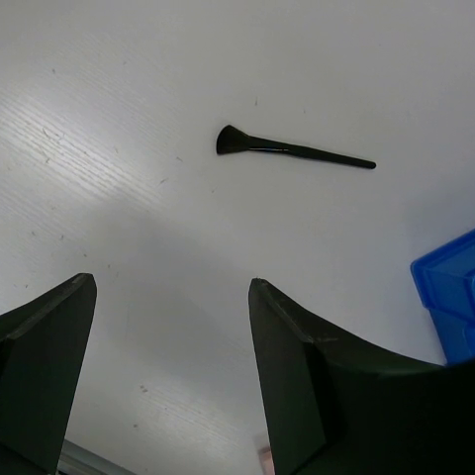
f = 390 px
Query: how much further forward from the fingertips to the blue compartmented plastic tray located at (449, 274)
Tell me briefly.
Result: Looks like 13.4 centimetres.
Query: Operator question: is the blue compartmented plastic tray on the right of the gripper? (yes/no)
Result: yes
